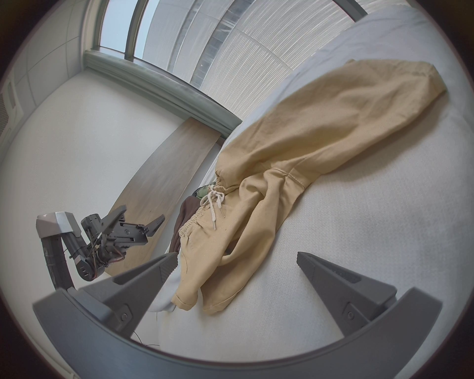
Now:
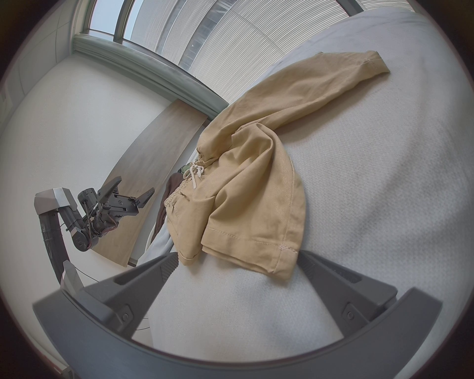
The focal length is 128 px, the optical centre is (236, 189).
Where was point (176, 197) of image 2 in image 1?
[192, 226]
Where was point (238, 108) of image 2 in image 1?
[267, 124]
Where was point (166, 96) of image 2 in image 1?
[178, 114]
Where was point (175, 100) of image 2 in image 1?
[188, 118]
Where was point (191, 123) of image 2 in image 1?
[205, 141]
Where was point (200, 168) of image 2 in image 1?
[220, 195]
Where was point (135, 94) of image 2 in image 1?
[148, 112]
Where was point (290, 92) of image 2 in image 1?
[338, 104]
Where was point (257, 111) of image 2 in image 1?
[300, 129]
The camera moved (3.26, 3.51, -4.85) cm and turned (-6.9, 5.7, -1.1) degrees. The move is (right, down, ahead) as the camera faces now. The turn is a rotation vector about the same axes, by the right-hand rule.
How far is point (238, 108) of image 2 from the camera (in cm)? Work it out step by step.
Match in image 1: (267, 124)
Lens distortion: too large to triangulate
Depth by eye ≈ 23.5 cm
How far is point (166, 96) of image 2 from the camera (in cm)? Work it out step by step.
Match in image 1: (178, 114)
Lens distortion: too large to triangulate
Depth by eye ≈ 106.7 cm
